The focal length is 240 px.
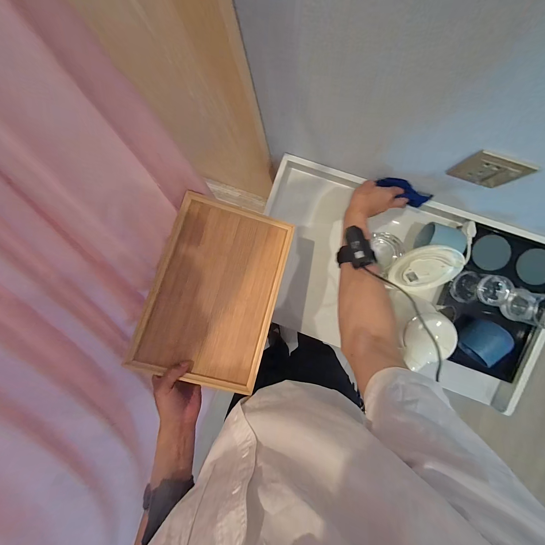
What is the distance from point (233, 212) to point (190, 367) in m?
0.300

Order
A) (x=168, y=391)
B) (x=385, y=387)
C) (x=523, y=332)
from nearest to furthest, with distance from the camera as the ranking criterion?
1. (x=385, y=387)
2. (x=168, y=391)
3. (x=523, y=332)

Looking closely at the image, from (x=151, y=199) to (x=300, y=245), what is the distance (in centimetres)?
38.8

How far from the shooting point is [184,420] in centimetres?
39.8

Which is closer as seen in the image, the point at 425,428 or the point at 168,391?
the point at 425,428

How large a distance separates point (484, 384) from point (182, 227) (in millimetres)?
846

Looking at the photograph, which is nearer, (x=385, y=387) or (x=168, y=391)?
(x=385, y=387)

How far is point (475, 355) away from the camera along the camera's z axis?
0.561 metres

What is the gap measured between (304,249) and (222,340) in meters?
0.331

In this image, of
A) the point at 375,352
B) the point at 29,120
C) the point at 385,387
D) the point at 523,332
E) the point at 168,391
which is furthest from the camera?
the point at 523,332

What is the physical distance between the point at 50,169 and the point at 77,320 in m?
0.209

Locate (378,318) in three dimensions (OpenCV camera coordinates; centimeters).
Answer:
(16.5, 7.2, 37.8)

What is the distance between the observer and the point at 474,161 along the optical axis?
0.397m

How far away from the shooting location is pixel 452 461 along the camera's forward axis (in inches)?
7.79

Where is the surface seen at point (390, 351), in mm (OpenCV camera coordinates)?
(168, 111, 342)

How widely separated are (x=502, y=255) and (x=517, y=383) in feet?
1.020

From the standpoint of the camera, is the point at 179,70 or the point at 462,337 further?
the point at 462,337

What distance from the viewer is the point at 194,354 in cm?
43.3

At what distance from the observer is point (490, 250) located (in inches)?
23.00

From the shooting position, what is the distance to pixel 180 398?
39.9cm

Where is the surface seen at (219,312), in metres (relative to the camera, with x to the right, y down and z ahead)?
(-0.100, 0.076, 0.457)

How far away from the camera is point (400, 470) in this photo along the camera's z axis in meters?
0.192

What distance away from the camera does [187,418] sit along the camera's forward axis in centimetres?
40.3
